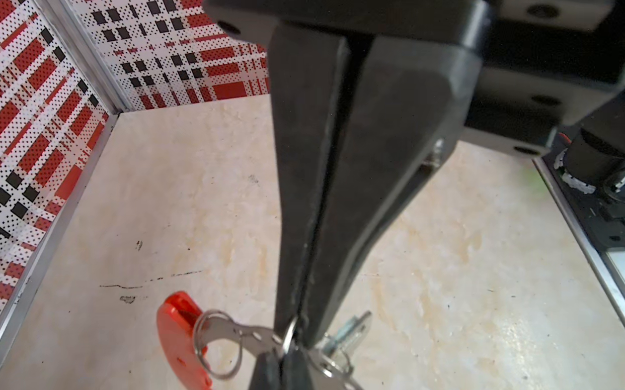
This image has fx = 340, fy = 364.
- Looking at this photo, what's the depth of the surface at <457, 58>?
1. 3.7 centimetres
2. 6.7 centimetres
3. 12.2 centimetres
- 2. 6.7 centimetres
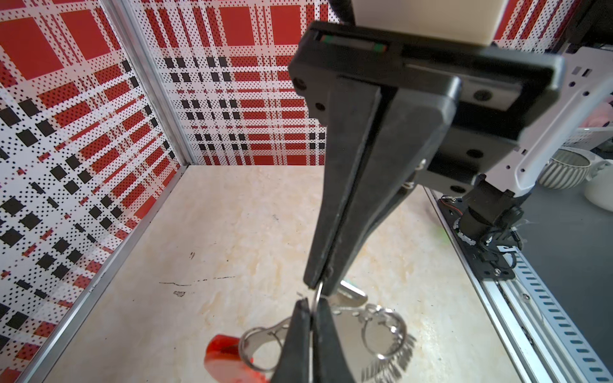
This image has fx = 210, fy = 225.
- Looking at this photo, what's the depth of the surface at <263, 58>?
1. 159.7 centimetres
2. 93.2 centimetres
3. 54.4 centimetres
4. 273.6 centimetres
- 3. 54.4 centimetres
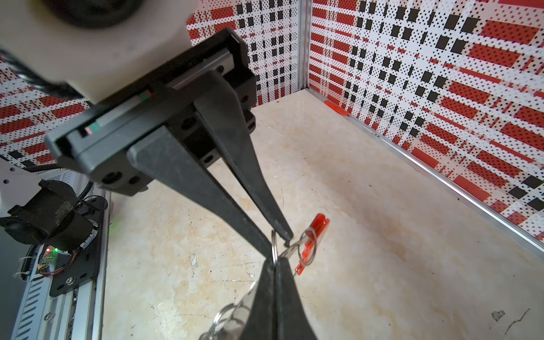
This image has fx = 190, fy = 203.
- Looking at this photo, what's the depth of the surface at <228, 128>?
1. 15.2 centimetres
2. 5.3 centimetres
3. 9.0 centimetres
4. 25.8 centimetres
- 3. 9.0 centimetres
